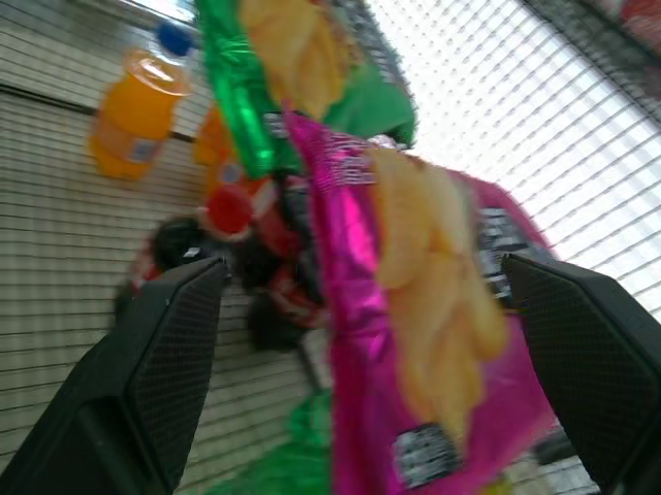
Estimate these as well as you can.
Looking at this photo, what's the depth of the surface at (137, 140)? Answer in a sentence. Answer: Its depth is about 35.3cm.
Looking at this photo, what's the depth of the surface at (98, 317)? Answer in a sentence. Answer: Its depth is about 30.9cm.
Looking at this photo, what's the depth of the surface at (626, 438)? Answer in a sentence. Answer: Its depth is about 6.2cm.
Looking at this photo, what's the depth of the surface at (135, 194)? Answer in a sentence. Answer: Its depth is about 40.5cm.
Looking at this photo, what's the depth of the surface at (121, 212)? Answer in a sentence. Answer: Its depth is about 38.1cm.
